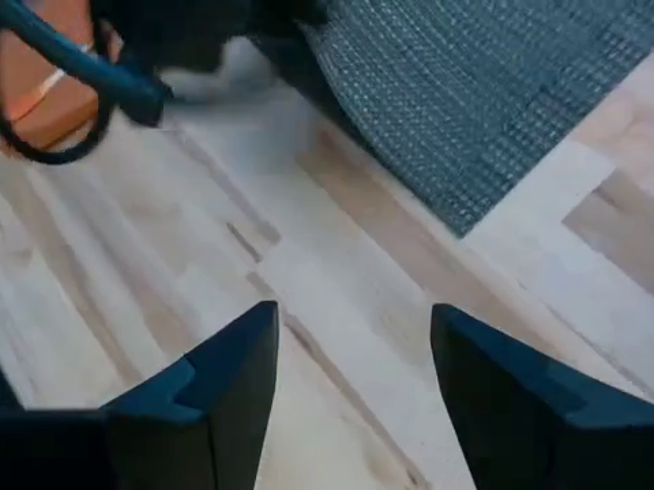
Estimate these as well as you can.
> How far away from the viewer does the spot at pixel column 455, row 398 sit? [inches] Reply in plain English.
The distance from the camera to the spot at pixel column 455, row 398 is 3.6 inches.
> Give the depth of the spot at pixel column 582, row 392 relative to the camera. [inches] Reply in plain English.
The distance from the camera to the spot at pixel column 582, row 392 is 2.5 inches.
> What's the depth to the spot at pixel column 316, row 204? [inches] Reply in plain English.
The z-distance from the camera to the spot at pixel column 316, row 204 is 12.6 inches.
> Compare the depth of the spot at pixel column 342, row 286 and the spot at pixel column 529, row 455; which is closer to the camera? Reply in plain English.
The nearer to the camera, of the spot at pixel column 342, row 286 and the spot at pixel column 529, row 455, is the spot at pixel column 529, row 455.
